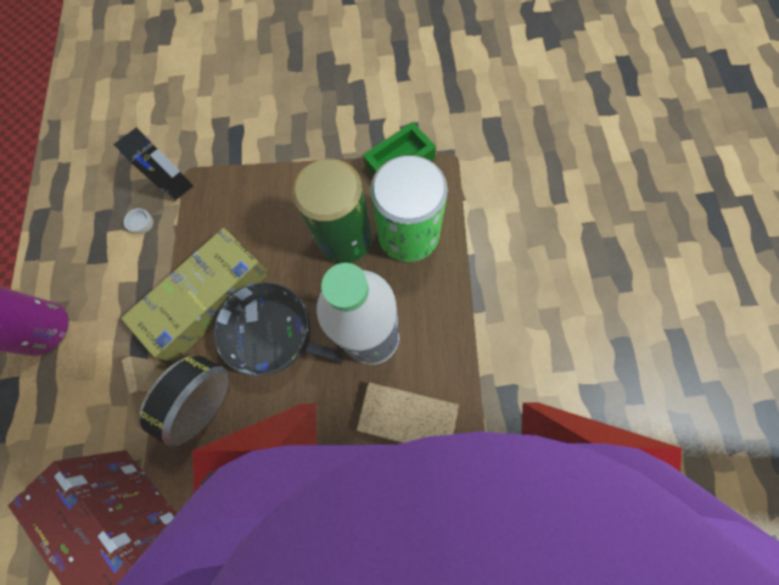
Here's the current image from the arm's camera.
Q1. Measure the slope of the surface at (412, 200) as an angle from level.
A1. Roughly 0 degrees

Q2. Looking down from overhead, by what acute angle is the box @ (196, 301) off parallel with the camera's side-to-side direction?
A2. Roughly 46 degrees

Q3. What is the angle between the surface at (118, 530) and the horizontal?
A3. Roughly 90 degrees

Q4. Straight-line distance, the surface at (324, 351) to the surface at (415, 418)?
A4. Roughly 12 cm

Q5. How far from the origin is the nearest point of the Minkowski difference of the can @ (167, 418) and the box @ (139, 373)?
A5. Roughly 2 cm

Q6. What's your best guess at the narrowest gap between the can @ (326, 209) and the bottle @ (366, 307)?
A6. Roughly 6 cm

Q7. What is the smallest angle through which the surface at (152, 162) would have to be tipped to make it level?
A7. Roughly 90 degrees

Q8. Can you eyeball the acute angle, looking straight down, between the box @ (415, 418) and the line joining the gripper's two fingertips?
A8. Roughly 14 degrees

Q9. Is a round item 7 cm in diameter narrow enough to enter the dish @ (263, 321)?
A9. Yes

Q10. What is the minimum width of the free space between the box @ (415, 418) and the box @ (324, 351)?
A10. Roughly 4 cm

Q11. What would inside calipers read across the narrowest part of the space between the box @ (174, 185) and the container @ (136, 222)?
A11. Roughly 3 cm

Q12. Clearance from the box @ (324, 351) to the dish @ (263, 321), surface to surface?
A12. Roughly 1 cm

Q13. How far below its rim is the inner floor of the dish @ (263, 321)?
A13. Roughly 3 cm

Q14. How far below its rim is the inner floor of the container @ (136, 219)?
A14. Roughly 1 cm

